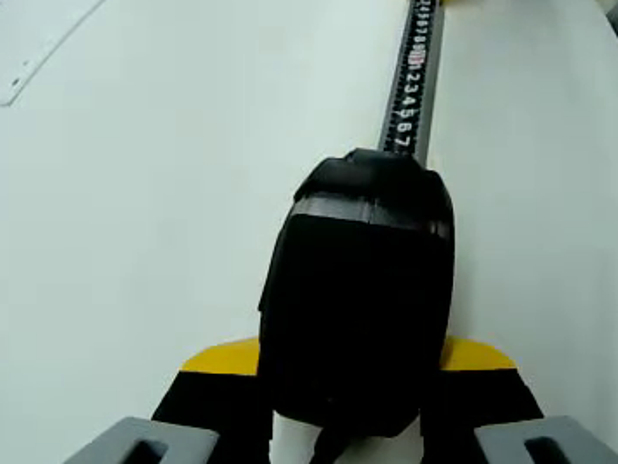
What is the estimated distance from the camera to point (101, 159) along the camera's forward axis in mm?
217

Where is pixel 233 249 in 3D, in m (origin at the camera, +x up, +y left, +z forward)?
(-0.009, 0.037, 0.177)

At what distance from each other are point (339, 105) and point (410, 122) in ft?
0.15

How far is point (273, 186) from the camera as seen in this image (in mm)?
189

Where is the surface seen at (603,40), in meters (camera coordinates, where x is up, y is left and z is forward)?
(0.158, -0.254, 0.210)

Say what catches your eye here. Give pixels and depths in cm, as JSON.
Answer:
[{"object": "blade", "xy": [408, 72], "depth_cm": 20.5}, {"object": "case", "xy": [356, 292], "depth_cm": 7.5}]

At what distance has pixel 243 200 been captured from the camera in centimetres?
18.8

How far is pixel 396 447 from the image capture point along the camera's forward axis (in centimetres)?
12.8

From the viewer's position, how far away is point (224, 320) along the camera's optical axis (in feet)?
0.53

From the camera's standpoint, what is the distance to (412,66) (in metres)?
0.21

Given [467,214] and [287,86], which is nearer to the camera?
[467,214]

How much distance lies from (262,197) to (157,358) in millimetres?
98

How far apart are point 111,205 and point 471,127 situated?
216 mm

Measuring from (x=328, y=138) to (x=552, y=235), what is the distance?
13.1 centimetres

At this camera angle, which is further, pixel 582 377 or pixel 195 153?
pixel 195 153

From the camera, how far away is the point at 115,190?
20.4 cm

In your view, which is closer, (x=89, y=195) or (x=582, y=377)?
(x=582, y=377)

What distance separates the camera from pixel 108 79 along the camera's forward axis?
258 millimetres
